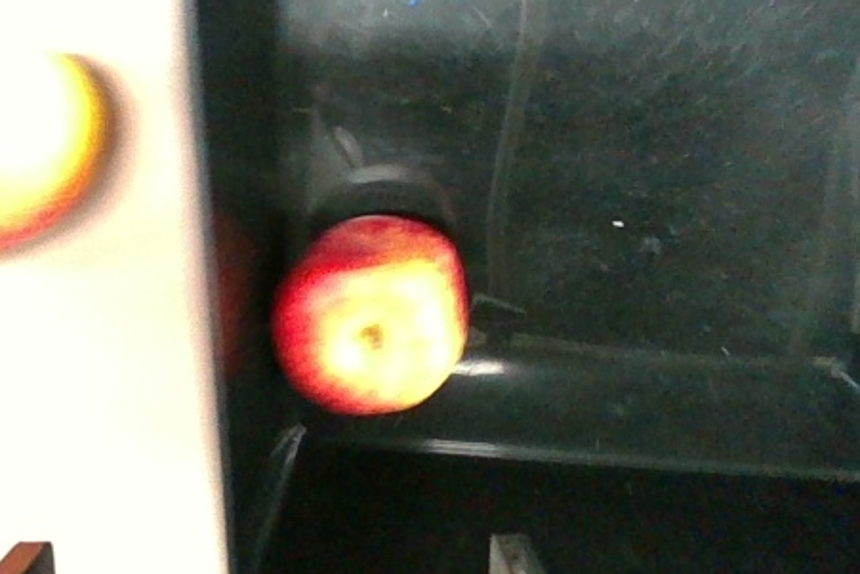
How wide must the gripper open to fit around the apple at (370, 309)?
Around 7.4 cm
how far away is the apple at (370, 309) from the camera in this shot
Around 26.8 cm
